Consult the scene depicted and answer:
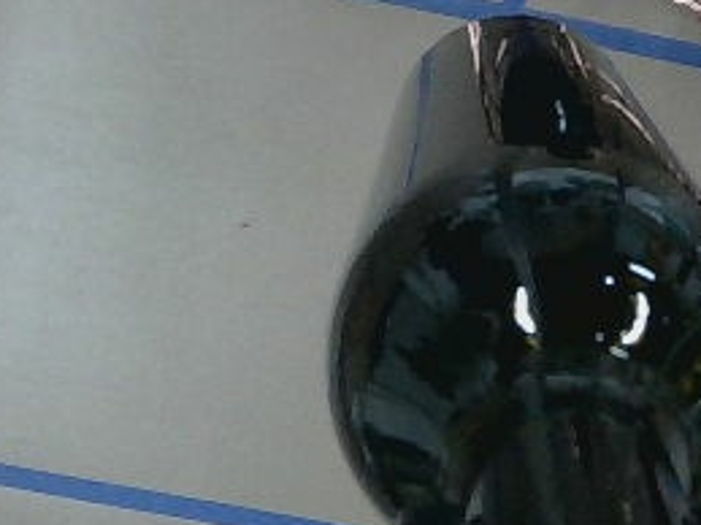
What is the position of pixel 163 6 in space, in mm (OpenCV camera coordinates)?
(-77, -105, 521)

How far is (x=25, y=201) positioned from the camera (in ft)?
1.792

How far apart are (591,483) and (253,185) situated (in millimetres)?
403

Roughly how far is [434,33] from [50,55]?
0.521 ft

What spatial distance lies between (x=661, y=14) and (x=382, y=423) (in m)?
0.365

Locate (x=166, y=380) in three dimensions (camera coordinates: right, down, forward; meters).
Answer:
(-0.078, 0.050, 0.562)

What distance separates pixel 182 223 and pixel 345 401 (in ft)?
1.168

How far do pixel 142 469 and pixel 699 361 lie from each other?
427 millimetres

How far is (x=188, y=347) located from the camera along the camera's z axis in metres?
0.558

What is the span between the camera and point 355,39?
1.702 ft

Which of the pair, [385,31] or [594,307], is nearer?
[594,307]

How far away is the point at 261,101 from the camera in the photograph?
52.8 centimetres

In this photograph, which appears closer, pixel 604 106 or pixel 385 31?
pixel 604 106

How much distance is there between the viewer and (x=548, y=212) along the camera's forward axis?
0.181m

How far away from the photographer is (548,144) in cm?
19.9

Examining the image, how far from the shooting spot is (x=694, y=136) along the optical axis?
0.519m

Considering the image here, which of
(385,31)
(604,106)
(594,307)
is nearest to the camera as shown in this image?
(594,307)

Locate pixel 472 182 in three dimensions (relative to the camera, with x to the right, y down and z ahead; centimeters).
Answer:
(1.8, -1.2, 19.0)

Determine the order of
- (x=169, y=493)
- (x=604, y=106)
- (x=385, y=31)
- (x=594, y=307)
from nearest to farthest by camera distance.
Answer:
(x=594, y=307) → (x=604, y=106) → (x=385, y=31) → (x=169, y=493)

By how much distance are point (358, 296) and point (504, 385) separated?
3.4 cm

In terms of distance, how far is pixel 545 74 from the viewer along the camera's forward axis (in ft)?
0.823

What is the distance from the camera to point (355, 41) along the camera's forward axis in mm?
519
